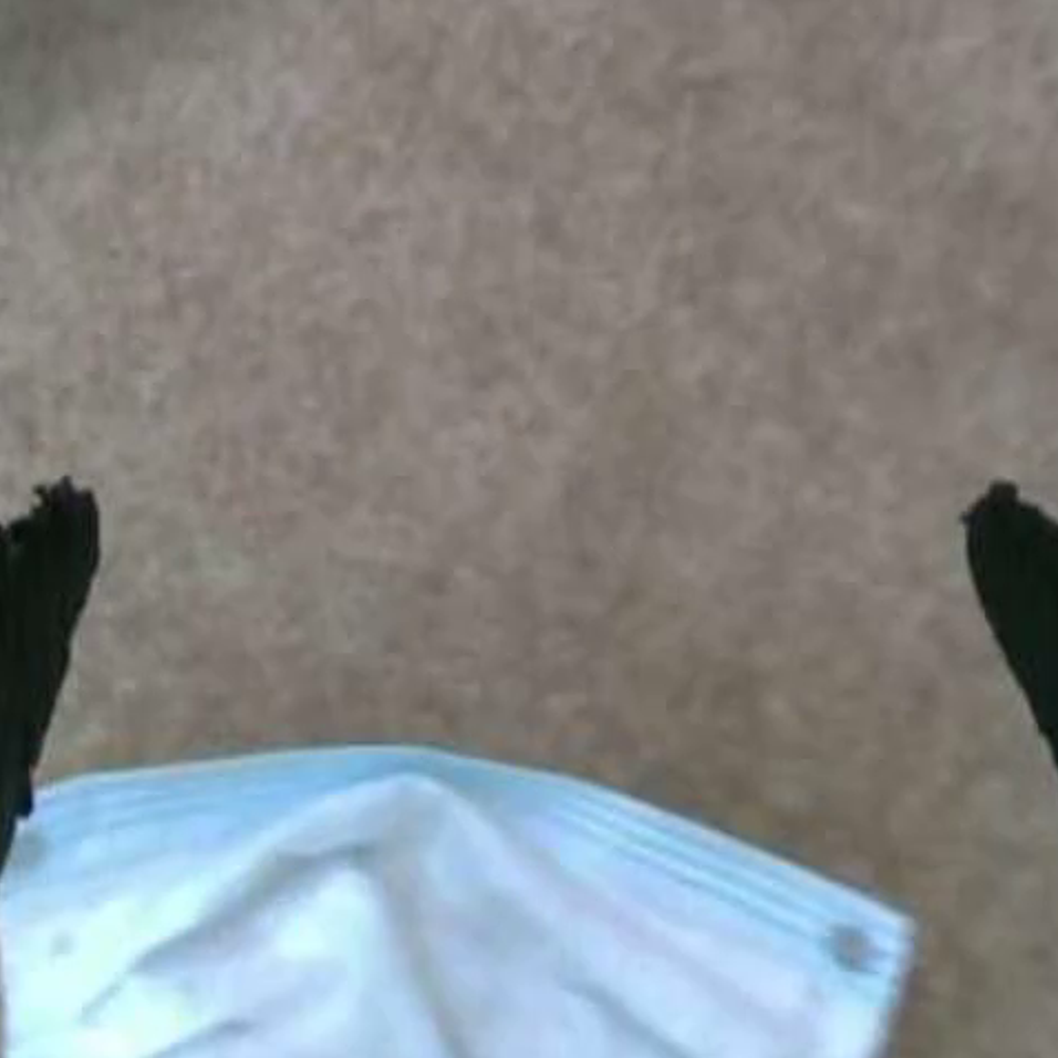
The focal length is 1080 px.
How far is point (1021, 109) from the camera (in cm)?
28.2
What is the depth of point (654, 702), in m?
0.221
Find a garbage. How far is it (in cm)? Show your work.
Position in the image: (434, 997)
Opposite edges: (0, 996), (905, 982)
Size in the image = √((905 - 0)² + (996 - 982)²) = 905 px
Actual size ≈ 16.9 cm
Distance = focal length × actual size / size in the image = 1080 × 16.9 / 905 = 20.2 cm
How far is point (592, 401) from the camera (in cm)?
25.3
